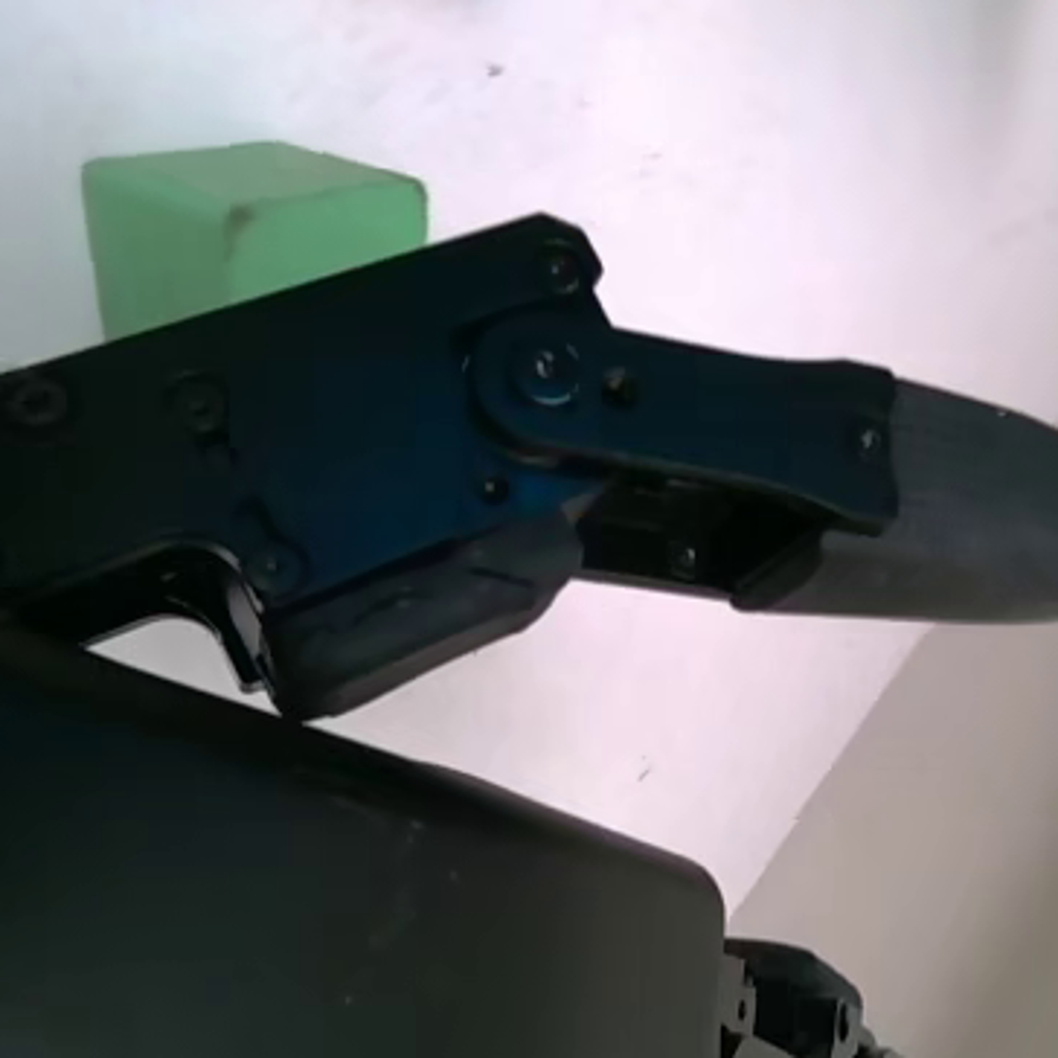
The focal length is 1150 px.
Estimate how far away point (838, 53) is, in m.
0.42
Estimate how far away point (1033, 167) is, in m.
0.60
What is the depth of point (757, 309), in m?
0.44
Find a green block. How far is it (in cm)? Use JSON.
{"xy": [199, 231], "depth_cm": 20.1}
